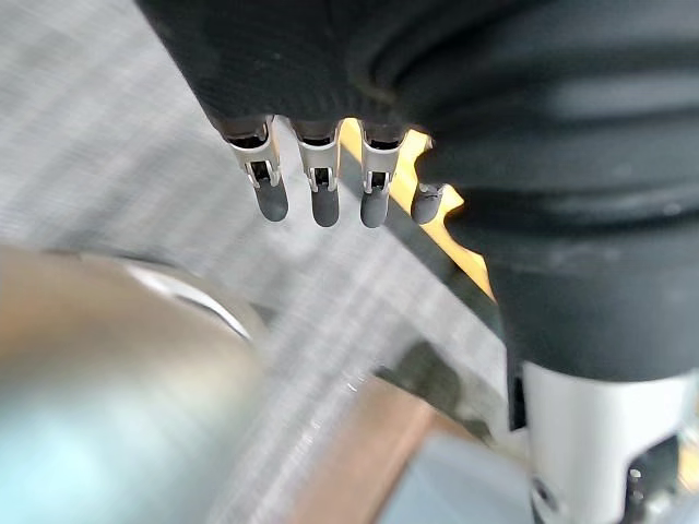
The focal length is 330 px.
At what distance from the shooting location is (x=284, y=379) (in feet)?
1.95

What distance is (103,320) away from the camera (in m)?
0.15

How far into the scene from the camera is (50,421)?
115 mm

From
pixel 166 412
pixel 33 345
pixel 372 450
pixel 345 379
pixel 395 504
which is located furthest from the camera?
pixel 345 379

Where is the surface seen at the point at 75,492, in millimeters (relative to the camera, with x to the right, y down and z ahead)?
(-99, 76, 113)

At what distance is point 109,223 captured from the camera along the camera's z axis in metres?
0.49

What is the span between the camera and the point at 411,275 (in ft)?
2.34

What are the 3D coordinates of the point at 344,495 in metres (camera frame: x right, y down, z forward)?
(-0.024, 0.350, 0.522)

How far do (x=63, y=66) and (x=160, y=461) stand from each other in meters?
0.60

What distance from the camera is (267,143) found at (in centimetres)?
12.4

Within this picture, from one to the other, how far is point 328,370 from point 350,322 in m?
0.10

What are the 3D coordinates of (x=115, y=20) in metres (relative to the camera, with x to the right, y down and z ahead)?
(-0.369, -0.383, 0.492)

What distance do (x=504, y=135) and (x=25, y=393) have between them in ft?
0.55

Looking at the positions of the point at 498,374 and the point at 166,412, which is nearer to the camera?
the point at 166,412

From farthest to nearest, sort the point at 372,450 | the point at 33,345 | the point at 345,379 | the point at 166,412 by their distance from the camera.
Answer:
the point at 345,379 > the point at 372,450 > the point at 166,412 > the point at 33,345

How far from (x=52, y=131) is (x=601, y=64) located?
65.2cm

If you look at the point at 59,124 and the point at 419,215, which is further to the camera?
the point at 59,124

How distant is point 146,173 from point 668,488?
24.50 inches

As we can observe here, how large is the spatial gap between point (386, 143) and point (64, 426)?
0.16 meters

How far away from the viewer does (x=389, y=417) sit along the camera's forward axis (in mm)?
553

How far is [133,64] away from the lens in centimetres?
50.2

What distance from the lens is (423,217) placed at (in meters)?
0.15

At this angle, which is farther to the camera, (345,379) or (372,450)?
(345,379)
